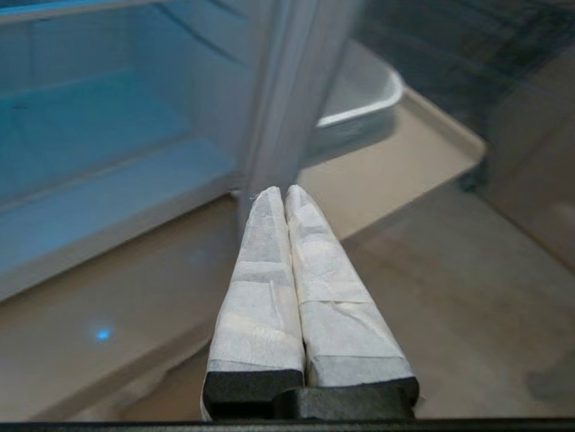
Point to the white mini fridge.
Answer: (45,179)
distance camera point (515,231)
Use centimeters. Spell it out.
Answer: Two hundred five centimetres.
